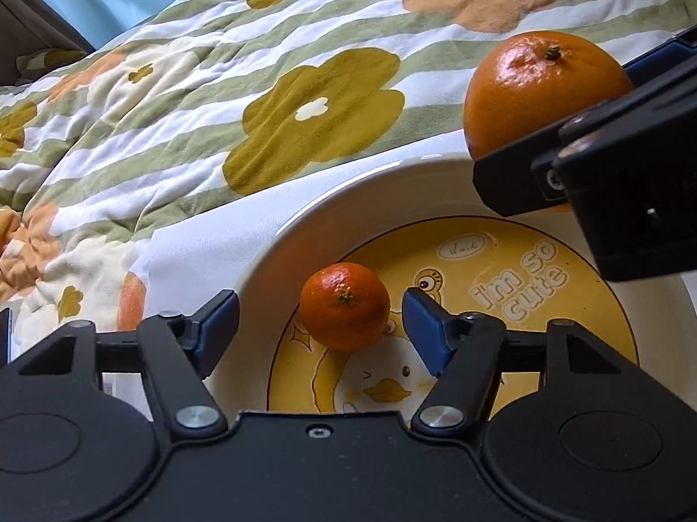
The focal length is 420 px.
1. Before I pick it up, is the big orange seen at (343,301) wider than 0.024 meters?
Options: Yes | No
Yes
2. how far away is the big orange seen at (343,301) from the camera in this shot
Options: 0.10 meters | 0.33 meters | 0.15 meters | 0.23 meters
0.15 meters
